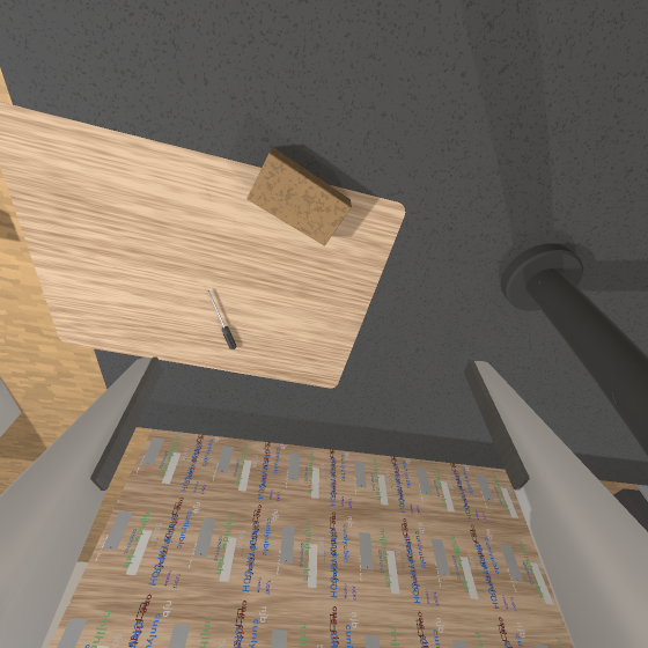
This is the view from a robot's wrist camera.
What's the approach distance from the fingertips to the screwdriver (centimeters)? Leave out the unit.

30.0

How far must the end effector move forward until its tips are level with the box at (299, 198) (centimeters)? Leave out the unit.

28.6

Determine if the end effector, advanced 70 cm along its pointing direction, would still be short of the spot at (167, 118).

no

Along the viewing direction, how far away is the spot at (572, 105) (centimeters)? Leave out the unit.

32.3

